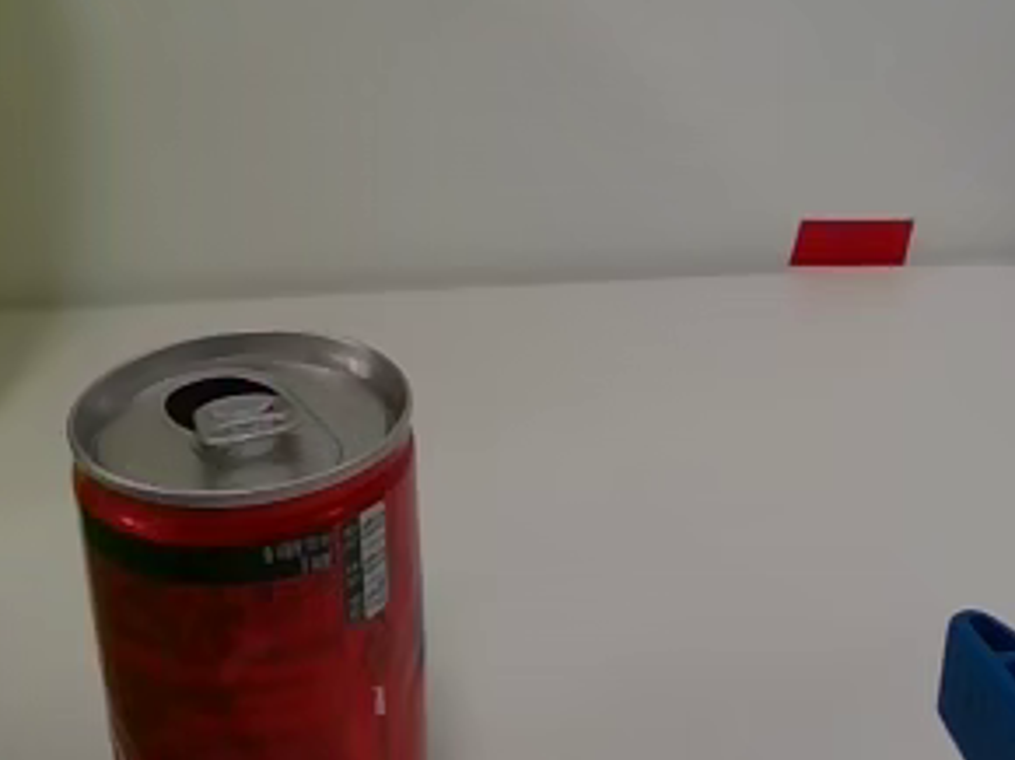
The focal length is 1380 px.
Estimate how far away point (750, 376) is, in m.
0.442
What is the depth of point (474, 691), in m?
0.306
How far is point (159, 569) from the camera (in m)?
0.194
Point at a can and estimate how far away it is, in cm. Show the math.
Position in the image: (253, 674)
Edge pixels: (106, 682), (424, 659)
Size in the image = sqrt((424 - 106)^2 + (682 - 659)^2) = 319 px
Real size ≈ 5.0 cm
Distance from the camera = focal length * real size / size in the image = 1380 * 5.0 / 319 = 21.6 cm
